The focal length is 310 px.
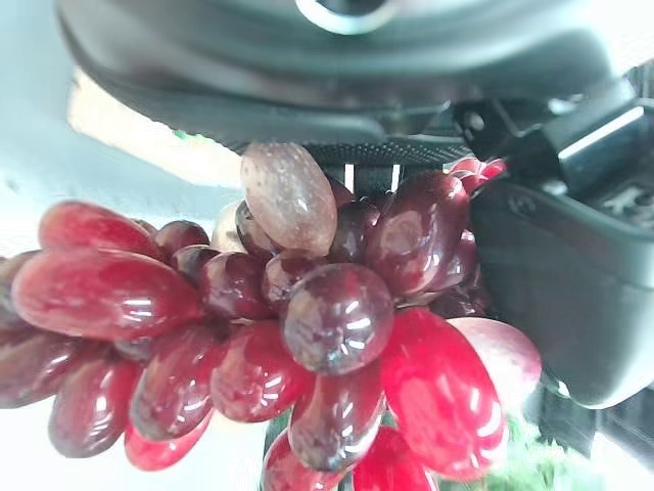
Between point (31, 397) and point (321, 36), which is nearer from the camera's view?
point (321, 36)

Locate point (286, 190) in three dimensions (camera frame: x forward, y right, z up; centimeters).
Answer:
(6.6, -1.2, 1.4)

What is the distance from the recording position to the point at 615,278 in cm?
4.5

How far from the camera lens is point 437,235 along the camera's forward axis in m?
0.062

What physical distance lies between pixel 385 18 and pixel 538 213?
0.119 ft

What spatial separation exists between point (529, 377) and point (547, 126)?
0.045 metres

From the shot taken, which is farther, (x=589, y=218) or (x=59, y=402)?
(x=59, y=402)

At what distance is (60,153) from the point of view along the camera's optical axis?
0.413 m

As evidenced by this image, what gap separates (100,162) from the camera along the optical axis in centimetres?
46.2

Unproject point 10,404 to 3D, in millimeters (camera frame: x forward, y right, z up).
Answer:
(62, -69, -31)

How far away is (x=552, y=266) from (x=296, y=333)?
0.045m

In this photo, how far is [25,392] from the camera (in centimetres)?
6.2

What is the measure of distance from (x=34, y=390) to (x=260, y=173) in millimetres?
65

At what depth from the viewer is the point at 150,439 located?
0.063 m

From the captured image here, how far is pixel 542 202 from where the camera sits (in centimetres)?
4.9

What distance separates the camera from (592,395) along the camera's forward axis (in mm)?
58

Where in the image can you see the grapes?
(286, 337)
